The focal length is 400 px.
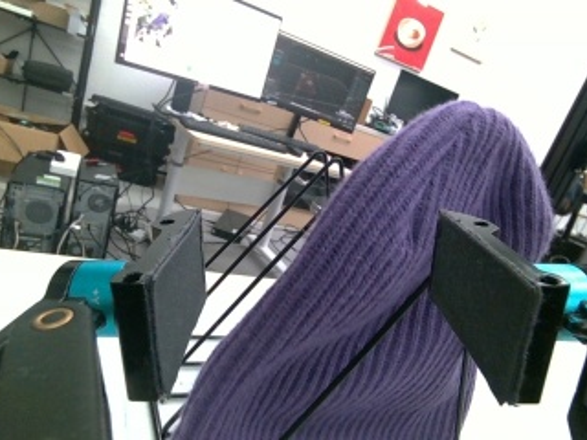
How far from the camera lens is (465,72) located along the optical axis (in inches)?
142.14

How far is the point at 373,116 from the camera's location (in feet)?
10.24

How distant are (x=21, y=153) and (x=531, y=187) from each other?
247.4cm

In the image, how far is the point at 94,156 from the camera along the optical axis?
263.5cm

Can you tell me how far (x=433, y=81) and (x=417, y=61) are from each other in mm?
241

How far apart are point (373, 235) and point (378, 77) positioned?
3508 mm

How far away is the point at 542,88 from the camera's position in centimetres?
387.9

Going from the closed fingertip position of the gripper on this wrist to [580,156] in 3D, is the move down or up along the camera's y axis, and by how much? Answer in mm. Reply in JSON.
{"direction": "up", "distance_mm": 212}

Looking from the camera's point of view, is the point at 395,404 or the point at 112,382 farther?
the point at 112,382

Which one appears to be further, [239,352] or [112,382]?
[112,382]

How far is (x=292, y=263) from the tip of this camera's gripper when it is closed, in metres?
0.05

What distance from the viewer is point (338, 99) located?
199.2 centimetres

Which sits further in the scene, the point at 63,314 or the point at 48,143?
the point at 48,143

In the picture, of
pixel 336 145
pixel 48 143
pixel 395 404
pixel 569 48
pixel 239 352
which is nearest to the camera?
pixel 239 352

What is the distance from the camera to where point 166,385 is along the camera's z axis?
7.5 centimetres

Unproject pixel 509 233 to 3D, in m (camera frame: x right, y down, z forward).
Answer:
(0.111, 0.007, 0.209)

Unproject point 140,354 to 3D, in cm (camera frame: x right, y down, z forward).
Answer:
(-2.8, 2.4, 7.1)

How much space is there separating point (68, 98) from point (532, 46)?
397.8cm

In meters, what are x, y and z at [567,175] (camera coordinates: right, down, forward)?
(0.897, -0.147, 1.322)

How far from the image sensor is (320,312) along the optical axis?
6.24 inches

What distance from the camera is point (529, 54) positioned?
3732 millimetres

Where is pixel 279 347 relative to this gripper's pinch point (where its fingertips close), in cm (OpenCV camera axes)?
(-1.2, 4.5, 5.0)

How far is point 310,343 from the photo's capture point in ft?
0.56

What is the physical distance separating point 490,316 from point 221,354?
0.12 metres

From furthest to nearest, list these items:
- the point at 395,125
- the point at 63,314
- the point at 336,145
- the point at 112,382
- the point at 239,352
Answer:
the point at 395,125
the point at 336,145
the point at 112,382
the point at 239,352
the point at 63,314

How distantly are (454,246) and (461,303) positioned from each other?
13mm

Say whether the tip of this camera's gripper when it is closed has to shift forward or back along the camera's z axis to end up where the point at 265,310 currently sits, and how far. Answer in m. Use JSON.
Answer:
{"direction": "forward", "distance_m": 0.047}
